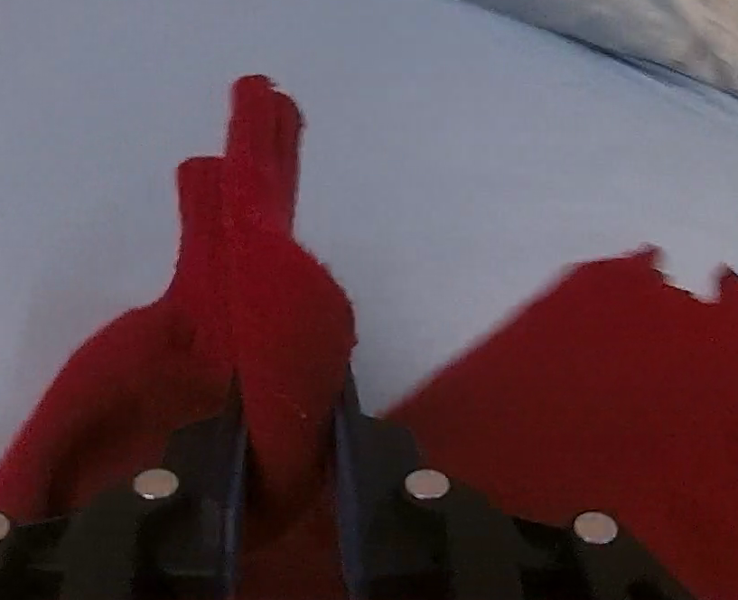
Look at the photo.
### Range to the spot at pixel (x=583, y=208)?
Roughly 0.400 meters.

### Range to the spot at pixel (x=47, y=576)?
Roughly 0.062 meters.

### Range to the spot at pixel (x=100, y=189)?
Roughly 0.236 meters.

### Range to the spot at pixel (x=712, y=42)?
Roughly 0.670 meters.

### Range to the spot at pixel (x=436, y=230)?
Roughly 0.318 meters.

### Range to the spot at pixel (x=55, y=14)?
Roughly 0.279 meters.

